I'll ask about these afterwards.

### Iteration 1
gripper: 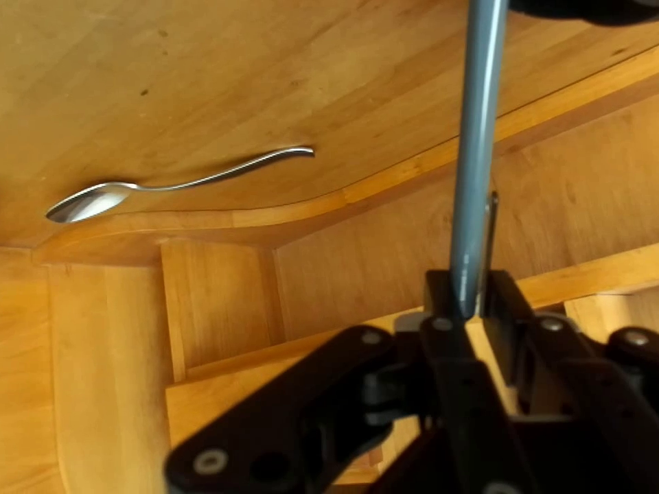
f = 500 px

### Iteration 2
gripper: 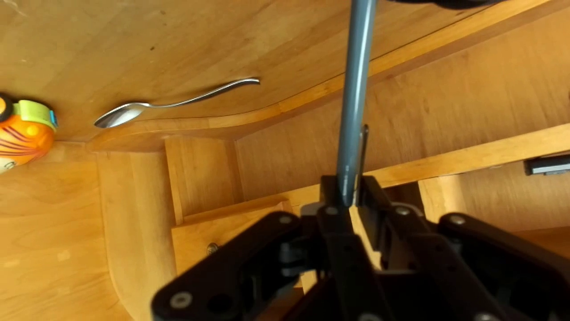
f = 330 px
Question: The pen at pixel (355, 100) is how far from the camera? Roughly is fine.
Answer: 14 centimeters

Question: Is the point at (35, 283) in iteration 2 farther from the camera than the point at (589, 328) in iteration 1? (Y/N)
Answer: Y

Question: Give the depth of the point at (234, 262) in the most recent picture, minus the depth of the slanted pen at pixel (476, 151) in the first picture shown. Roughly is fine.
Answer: -4 centimeters

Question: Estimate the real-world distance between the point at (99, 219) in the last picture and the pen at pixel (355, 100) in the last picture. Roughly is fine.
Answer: 51 centimeters

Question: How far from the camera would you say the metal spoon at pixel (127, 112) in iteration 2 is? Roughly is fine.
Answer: 41 centimeters

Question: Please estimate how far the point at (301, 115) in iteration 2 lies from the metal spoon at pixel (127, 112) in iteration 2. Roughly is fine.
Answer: 26 centimeters

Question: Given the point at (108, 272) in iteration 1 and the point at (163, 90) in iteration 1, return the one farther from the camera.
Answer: The point at (108, 272) in iteration 1

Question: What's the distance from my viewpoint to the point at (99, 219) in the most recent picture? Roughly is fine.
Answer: 51 centimeters

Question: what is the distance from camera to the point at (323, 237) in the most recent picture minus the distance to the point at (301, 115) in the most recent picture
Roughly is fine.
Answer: -43 centimeters

